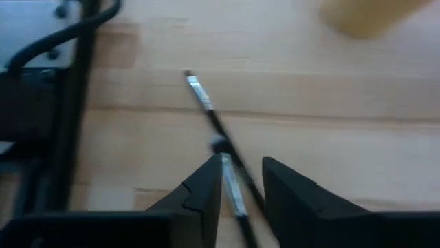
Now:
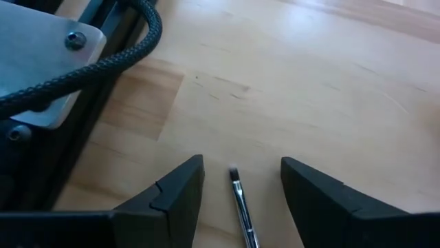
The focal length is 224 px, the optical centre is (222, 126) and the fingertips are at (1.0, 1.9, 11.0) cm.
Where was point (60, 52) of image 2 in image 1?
[51, 19]
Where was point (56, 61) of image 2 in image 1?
[52, 26]
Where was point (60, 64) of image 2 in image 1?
[54, 26]
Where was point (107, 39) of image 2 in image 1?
[83, 8]
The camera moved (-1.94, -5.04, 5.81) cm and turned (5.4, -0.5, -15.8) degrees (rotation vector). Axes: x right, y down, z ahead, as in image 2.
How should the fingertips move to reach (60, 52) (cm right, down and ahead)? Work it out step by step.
Match in image 1: (51, 19)
Lens distortion: small
With the camera's turn undone = (51, 19) rotated by (-5.4, 0.5, 15.8) degrees = (93, 5)
Parallax in y = 5 - 52 = -47 px
Pixels from centre = 5 - 126 = -121 px
Depth = (focal length * move down - pixels from centre * move ahead) / parallax = (224 * (-5.04) - (-121) * 5.81) / (-47) = (-1128.96 - (-703.01)) / (-47) = -425.95 / (-47) = 9.1 cm
Right of the camera ≈ -6.7 cm
Down from the camera ≈ -3.1 cm
From the fingertips = (right, down, depth) - fingertips = (-6.7, -3.1, 9.1) - (1.0, 1.9, 11.0) = (-7.7, -5.0, -1.9) cm
Would closing now pinch that exact spot? no
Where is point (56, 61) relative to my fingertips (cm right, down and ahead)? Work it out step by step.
Match in image 1: (52, 26)
Lens distortion: small
With the camera's turn undone = (52, 26) rotated by (-5.4, 0.5, 15.8) degrees = (92, 11)
Parallax in y = 11 - 61 = -50 px
Pixels from centre = 11 - 126 = -115 px
Depth = (focal length * move down - pixels from centre * move ahead) / parallax = (224 * (-5.04) - (-115) * 5.81) / (-50) = (-1128.96 - (-668.15)) / (-50) = -460.81 / (-50) = 9.2 cm
Right of the camera ≈ -7.0 cm
Down from the camera ≈ -2.7 cm
From the fingertips = (right, down, depth) - fingertips = (-7.0, -2.7, 9.2) - (1.0, 1.9, 11.0) = (-8.0, -4.6, -1.8) cm
Would closing now pinch that exact spot? no
